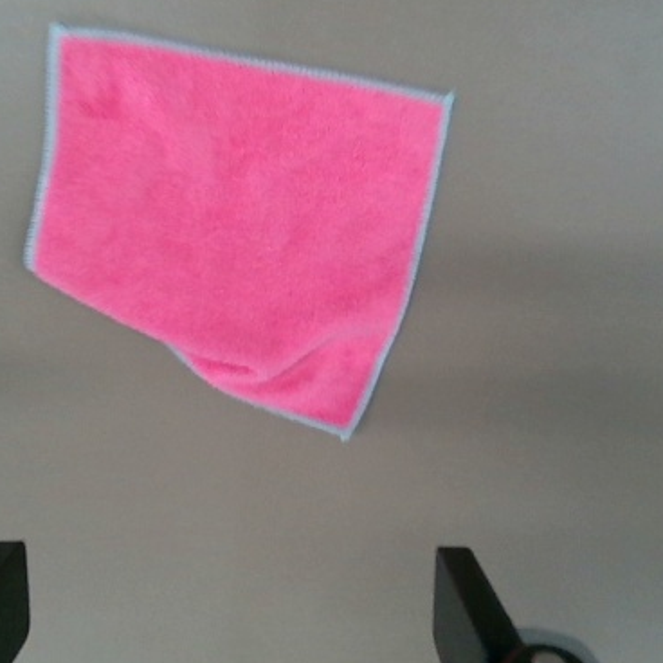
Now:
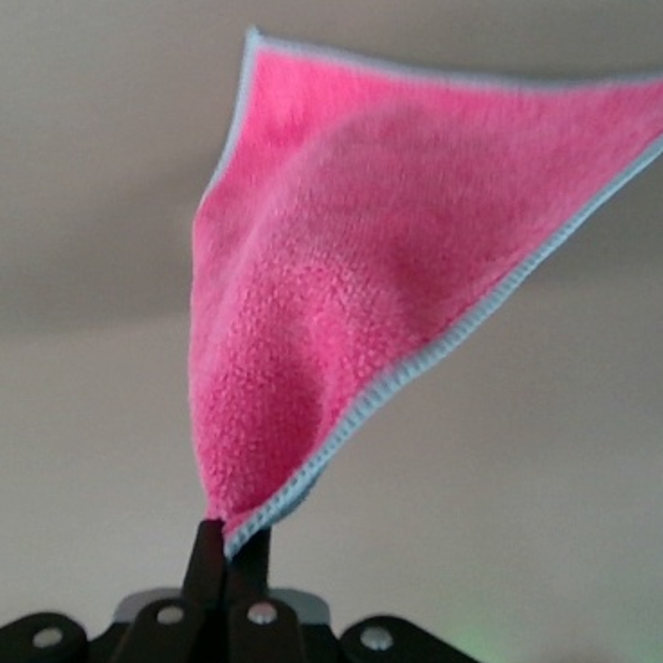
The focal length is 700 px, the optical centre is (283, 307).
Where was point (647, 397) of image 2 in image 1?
[390, 528]
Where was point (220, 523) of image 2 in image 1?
on the gripper
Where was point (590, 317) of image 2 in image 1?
[339, 445]
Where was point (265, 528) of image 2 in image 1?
on the gripper
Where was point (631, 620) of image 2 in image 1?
out of view
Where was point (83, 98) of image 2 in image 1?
out of view
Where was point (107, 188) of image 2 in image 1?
out of view
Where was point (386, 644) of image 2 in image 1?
on the gripper
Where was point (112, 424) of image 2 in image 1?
out of view
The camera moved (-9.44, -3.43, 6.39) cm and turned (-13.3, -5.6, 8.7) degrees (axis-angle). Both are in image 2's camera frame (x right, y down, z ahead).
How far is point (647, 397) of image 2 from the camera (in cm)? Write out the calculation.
Same point in image 1: (390, 528)
Lens distortion: small
Corrected for the turn = (390, 528) rotated by (13.3, 5.6, -8.7) degrees = (475, 339)
Shift in x = 475 − 647 = -172 px
Pixels from centre = 475 − 283 = 192 px
Depth = (focal length × move right − pixels from centre × move ahead) / shift = (700 × (-9.44) − 192 × 6.39) / (-172) = (-6608 − 1226.88) / (-172) = -7834.88 / (-172) = 45.6 cm
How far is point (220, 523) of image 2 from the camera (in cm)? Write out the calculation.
Same point in image 1: it moves with the camera, so can't triangulate
Depth by eye ≈ 15.3 cm
